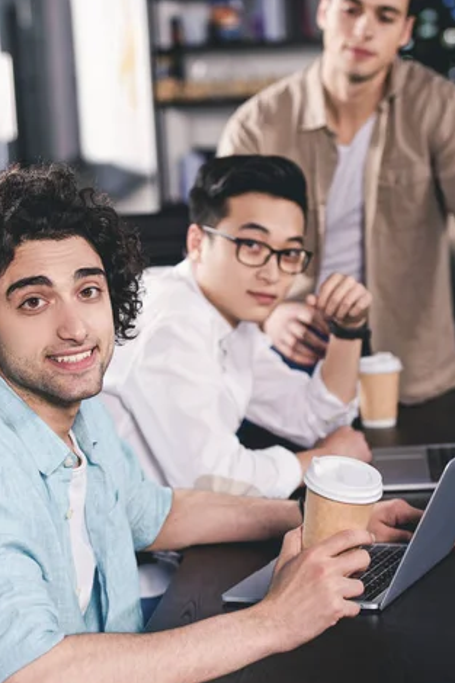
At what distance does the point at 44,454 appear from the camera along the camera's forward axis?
56.2 inches

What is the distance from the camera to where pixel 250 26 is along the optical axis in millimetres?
6973

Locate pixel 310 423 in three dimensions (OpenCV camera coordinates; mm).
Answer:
(162, 161, 2372)

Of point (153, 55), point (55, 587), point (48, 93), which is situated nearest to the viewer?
point (55, 587)

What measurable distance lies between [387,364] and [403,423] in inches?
5.1

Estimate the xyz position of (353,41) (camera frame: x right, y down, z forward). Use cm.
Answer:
(29, -68, 272)

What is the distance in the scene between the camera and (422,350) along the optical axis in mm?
2829

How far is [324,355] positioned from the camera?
8.29 feet

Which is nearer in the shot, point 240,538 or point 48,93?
point 240,538

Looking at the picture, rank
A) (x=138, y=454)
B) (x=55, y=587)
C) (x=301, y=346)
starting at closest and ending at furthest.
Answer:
(x=55, y=587) < (x=138, y=454) < (x=301, y=346)

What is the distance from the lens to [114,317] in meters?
1.75

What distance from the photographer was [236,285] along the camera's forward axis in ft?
7.26

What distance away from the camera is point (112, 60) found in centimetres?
1239

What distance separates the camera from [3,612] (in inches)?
47.4

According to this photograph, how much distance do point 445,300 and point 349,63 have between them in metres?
0.62

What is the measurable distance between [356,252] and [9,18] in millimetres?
9185

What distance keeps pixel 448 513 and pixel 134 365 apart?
75 cm

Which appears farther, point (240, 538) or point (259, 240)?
point (259, 240)

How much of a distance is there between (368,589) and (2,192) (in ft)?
2.28

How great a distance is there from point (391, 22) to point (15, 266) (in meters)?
1.54

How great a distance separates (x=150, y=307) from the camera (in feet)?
7.38

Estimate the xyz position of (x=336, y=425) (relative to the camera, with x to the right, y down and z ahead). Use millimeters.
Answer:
(212, 163, 2356)
